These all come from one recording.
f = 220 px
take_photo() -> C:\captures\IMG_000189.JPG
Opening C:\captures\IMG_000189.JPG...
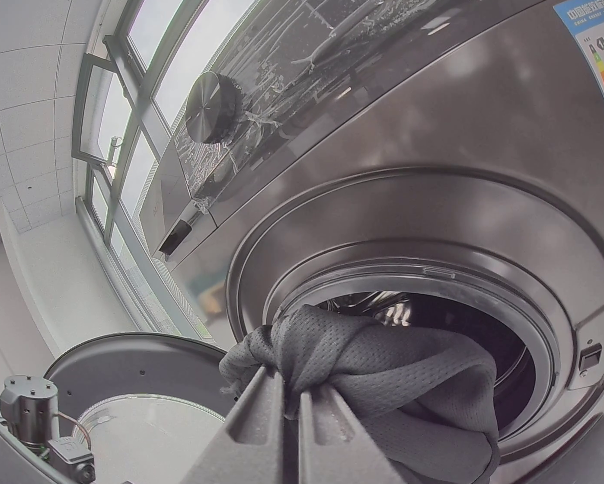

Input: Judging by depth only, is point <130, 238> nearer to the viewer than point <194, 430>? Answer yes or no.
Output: No
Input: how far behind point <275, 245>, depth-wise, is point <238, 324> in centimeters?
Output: 9.6 centimeters
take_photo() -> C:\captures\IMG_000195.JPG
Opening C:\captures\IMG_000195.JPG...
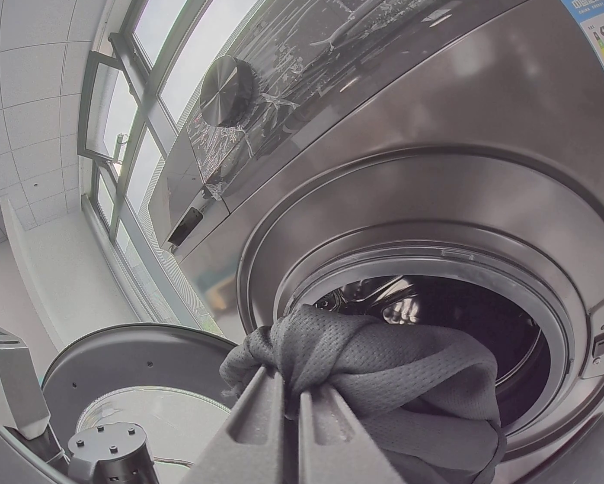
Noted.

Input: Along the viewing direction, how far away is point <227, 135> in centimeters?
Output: 17.7 centimeters
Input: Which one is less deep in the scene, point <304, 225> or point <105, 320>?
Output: Point <304, 225>
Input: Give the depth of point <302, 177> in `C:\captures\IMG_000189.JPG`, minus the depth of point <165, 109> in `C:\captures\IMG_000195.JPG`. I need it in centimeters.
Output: -115.8 centimeters
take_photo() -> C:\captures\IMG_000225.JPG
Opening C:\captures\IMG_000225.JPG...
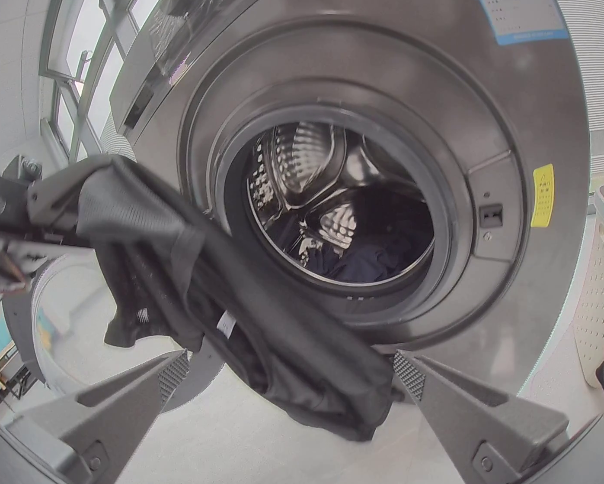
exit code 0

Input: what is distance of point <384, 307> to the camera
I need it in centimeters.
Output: 31.1 centimeters
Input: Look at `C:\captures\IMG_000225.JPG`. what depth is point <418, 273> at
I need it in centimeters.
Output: 29.3 centimeters
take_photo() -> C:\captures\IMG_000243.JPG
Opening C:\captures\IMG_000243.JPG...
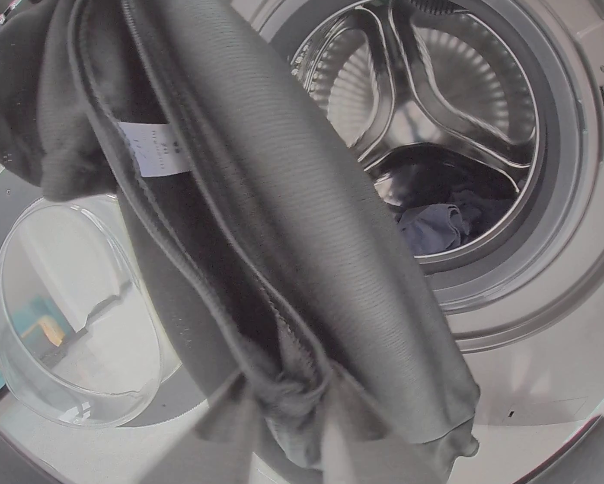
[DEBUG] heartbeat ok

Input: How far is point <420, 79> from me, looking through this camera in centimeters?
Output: 31.3 centimeters
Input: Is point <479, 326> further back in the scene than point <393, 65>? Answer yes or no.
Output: No
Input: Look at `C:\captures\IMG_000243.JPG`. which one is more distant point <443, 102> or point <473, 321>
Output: Point <443, 102>
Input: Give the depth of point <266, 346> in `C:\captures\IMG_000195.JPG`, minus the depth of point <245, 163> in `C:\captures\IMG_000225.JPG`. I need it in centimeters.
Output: -23.4 centimeters
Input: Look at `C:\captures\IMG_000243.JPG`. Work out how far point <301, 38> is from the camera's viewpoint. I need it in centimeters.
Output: 18.1 centimeters
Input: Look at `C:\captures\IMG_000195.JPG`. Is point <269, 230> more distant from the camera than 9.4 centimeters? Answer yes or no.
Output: Yes
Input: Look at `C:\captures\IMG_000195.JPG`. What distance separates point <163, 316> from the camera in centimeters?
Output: 270.3 centimeters
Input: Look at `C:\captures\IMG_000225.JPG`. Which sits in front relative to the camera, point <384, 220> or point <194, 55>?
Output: Point <194, 55>
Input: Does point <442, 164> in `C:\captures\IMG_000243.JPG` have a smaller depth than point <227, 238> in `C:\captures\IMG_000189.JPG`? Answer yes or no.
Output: No
